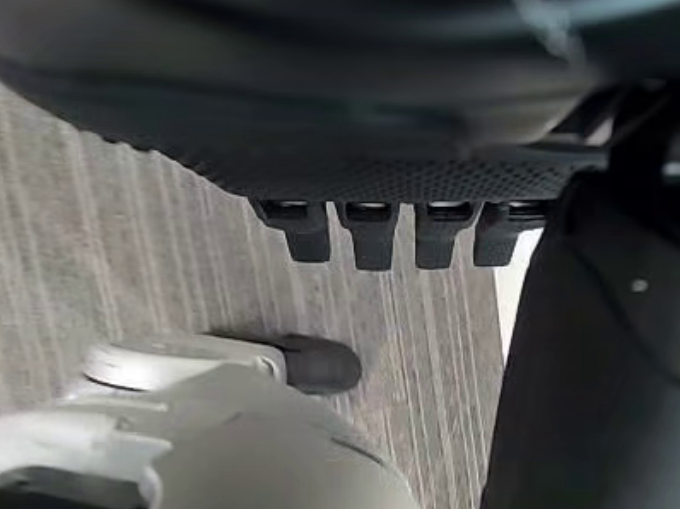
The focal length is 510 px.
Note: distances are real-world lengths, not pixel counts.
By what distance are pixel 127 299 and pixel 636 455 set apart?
0.585 metres

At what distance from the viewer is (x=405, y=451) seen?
2.109ft

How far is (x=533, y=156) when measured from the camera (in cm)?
6.4

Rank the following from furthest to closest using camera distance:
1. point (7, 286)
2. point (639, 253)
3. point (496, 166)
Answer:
1. point (7, 286)
2. point (496, 166)
3. point (639, 253)

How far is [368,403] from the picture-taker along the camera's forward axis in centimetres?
63.2

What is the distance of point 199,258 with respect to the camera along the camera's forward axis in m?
0.590

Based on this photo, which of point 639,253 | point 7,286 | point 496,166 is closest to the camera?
point 639,253

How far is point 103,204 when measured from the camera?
57.0cm

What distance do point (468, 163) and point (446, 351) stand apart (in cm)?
62.0

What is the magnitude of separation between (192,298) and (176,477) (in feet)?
1.705

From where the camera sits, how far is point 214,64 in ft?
0.175

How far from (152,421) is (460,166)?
0.091 metres

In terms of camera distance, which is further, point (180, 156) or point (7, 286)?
point (7, 286)

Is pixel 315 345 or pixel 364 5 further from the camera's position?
pixel 315 345

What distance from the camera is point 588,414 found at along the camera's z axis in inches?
1.90

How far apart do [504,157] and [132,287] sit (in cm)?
56.3

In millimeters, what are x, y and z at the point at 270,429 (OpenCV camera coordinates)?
(-16, 39, 112)

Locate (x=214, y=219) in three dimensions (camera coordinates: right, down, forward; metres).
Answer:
(-0.137, -0.036, 0.596)

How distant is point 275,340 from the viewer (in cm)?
60.2

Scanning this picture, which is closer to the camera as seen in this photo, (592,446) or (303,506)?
(592,446)

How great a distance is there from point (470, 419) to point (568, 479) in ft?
2.181

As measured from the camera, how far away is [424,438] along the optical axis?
649 mm

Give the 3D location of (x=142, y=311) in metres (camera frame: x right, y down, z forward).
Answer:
(-0.209, 0.063, 0.574)
